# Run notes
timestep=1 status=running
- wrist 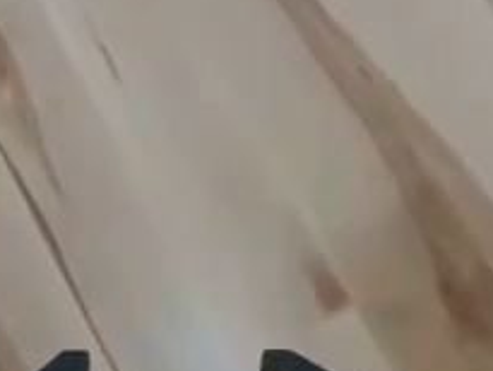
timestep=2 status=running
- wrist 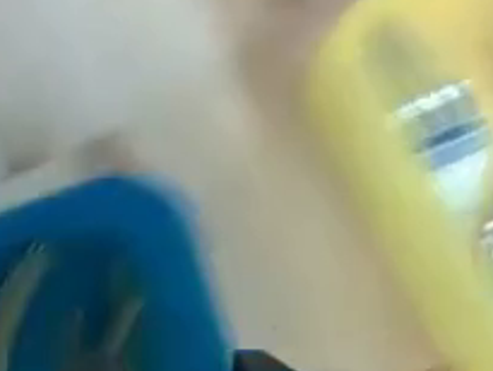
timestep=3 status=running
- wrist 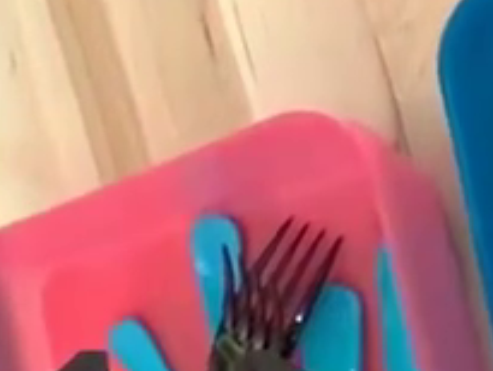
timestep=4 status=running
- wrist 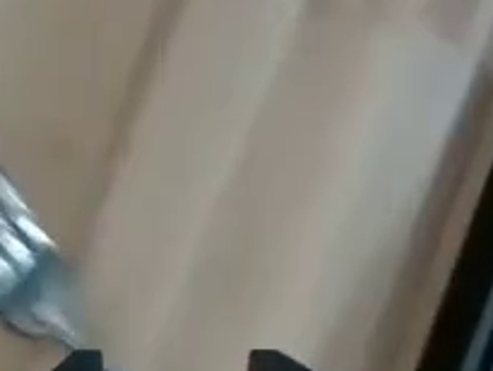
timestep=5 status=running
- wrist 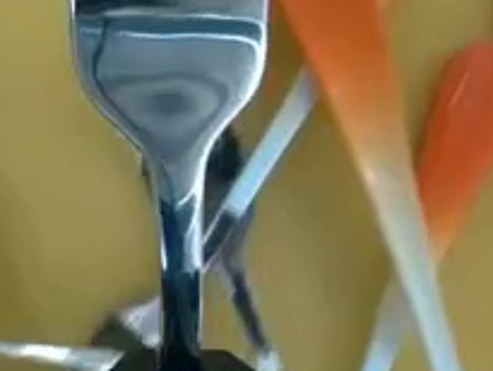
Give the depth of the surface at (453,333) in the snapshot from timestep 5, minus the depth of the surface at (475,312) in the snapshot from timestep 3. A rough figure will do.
-5 cm.

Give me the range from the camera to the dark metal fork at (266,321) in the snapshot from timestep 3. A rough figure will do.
Approximately 26 cm.

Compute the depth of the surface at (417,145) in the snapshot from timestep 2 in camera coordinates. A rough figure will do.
Approximately 28 cm.

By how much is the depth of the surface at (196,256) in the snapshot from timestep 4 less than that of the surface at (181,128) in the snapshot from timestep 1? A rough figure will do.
5 cm.

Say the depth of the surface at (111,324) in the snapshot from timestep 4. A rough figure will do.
Approximately 23 cm.

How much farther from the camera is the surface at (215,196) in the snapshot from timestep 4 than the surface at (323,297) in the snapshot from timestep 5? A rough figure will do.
8 cm.

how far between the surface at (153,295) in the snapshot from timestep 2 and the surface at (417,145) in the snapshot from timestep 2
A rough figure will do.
Approximately 10 cm.

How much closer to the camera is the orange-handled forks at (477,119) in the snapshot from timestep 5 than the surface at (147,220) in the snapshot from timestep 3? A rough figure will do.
10 cm.

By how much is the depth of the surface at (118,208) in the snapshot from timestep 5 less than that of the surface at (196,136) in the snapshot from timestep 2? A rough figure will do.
10 cm.

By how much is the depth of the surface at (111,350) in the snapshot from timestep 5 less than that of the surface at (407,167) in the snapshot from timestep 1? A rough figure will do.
11 cm.

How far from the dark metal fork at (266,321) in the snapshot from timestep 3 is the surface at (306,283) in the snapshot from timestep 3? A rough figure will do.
Approximately 2 cm.

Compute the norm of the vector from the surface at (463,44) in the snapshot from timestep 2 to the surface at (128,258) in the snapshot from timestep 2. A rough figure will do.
Approximately 14 cm.

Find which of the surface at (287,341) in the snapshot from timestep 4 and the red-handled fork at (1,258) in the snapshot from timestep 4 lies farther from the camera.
The surface at (287,341) in the snapshot from timestep 4.

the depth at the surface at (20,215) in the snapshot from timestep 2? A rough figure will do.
Approximately 25 cm.

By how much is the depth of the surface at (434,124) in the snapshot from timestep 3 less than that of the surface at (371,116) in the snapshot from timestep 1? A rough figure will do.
4 cm.

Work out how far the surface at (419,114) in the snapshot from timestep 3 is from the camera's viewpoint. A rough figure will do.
Approximately 24 cm.

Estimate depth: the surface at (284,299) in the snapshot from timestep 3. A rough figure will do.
Approximately 26 cm.

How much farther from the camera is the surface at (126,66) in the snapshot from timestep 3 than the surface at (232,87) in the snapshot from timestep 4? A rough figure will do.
4 cm.

